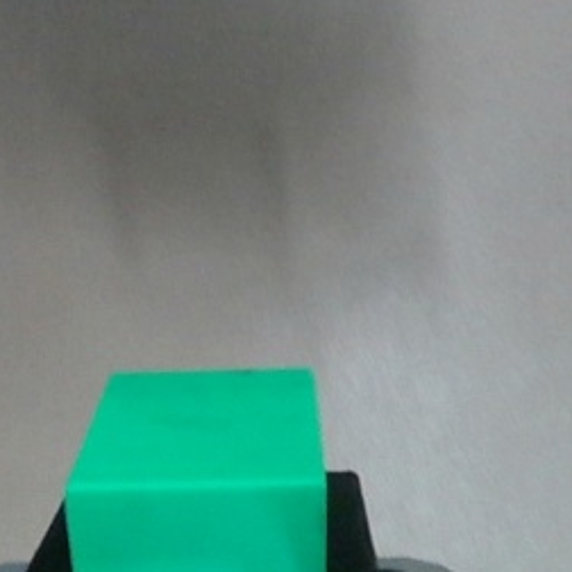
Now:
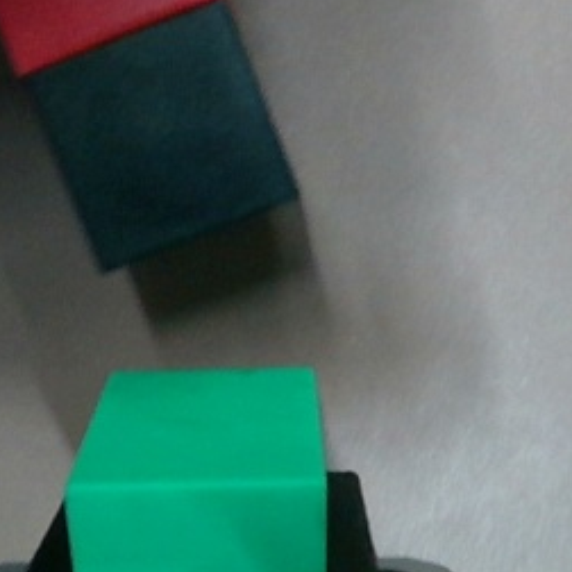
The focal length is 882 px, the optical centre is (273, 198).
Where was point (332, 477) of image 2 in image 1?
on the gripper
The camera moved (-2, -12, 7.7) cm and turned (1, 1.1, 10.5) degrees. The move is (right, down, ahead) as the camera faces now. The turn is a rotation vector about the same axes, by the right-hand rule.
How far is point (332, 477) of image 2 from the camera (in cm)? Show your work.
Same point in image 1: it moves with the camera, so can't triangulate
Depth by eye: about 15.7 cm
